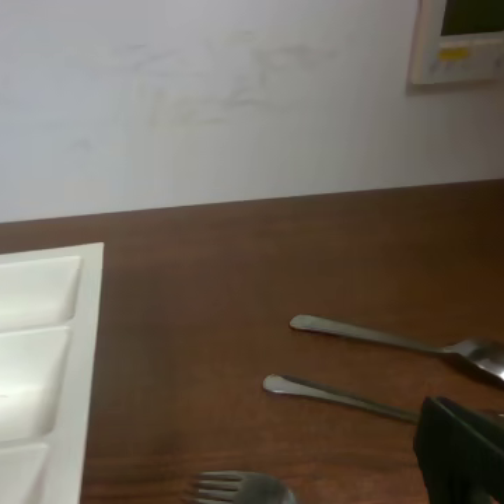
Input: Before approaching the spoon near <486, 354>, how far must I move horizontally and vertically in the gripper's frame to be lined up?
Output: The gripper should go 20.7 cm right and 13.0 cm down.
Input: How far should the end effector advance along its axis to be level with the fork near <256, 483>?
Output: The fork near <256, 483> is 10.8 cm ahead.
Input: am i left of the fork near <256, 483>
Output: yes
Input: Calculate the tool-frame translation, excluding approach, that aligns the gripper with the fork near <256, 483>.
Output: To center the fork near <256, 483> on the tool axis, the gripper moves 3.5 cm right and 15.7 cm down.
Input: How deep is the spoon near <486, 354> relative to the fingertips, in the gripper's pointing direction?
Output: About 19.1 cm, forward only.
